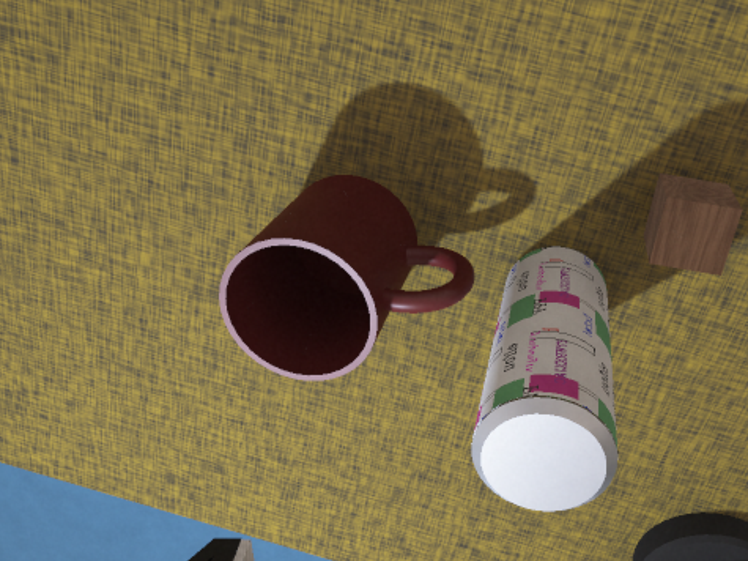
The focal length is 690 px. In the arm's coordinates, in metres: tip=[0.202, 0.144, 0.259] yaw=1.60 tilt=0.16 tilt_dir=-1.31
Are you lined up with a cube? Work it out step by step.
Cube: at (692, 224)
Where the gripper would land: (557, 155)
Offset right in the image ≈ 0.062 m
Offset up in the image ≈ -0.018 m
Image right, in the arm's axes = (cos(yaw), sin(yaw)) = (cos(1.60), sin(1.60)) = (-0.029, 1.000)
Image up, in the arm's axes = (-sin(yaw), cos(yaw)) = (-1.000, -0.029)
Move = offset right × image right + offset up × image up = 0.062 × (-0.029, 1.000) + (-0.018) × (-1.000, -0.029) = (0.016, 0.063) m
Goal = tip + move = (0.202, 0.144) + (0.016, 0.063) = (0.218, 0.207) m
Distance to move = √(0.016² + 0.063²) = 0.065 m
Lined up (within 0.02 m)? 0.065 ≥ 0.02, so no
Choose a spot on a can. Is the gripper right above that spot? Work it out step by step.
Can: at (548, 386)
Where the gripper would land: (557, 155)
Offset right in the image ≈ 0.004 m
Offset up in the image ≈ -0.046 m
Image right, in the arm's axes = (cos(yaw), sin(yaw)) = (cos(1.60), sin(1.60)) = (-0.029, 1.000)
Image up, in the arm's axes = (-sin(yaw), cos(yaw)) = (-1.000, -0.029)
Move = offset right × image right + offset up × image up = 0.004 × (-0.029, 1.000) + (-0.046) × (-1.000, -0.029) = (0.046, 0.005) m
Goal = tip + move = (0.202, 0.144) + (0.046, 0.005) = (0.248, 0.149) m
Distance to move = √(0.046² + 0.005²) = 0.046 m
Lined up (within 0.02 m)? 0.046 ≥ 0.02, so no
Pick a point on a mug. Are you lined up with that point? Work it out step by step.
Mug: at (314, 295)
Where the gripper would land: (557, 155)
Offset right in the image ≈ -0.124 m
Offset up in the image ≈ -0.078 m
Image right, in the arm's axes = (cos(yaw), sin(yaw)) = (cos(1.60), sin(1.60)) = (-0.029, 1.000)
Image up, in the arm's axes = (-sin(yaw), cos(yaw)) = (-1.000, -0.029)
Move = offset right × image right + offset up × image up = -0.124 × (-0.029, 1.000) + (-0.078) × (-1.000, -0.029) = (0.082, -0.122) m
Goal = tip + move = (0.202, 0.144) + (0.082, -0.122) = (0.284, 0.022) m
Distance to move = √(0.082² + (-0.122)²) = 0.147 m
Lined up (within 0.02 m)? 0.147 ≥ 0.02, so no
